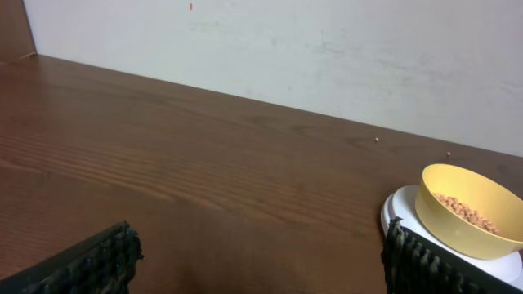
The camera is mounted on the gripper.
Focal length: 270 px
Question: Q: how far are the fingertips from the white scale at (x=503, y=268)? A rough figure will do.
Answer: 32 cm

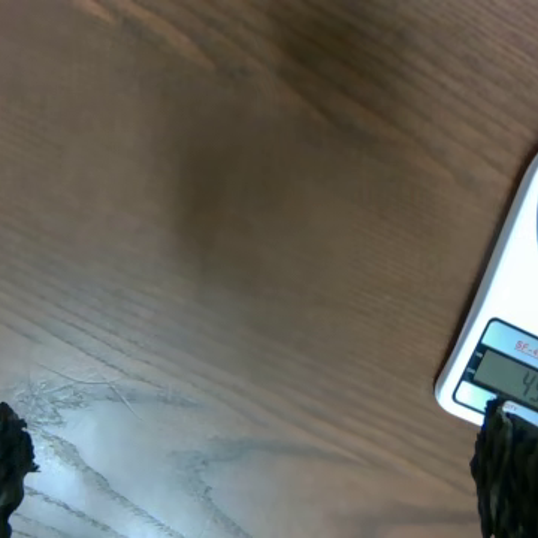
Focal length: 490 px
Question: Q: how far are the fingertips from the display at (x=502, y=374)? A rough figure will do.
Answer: 24 cm

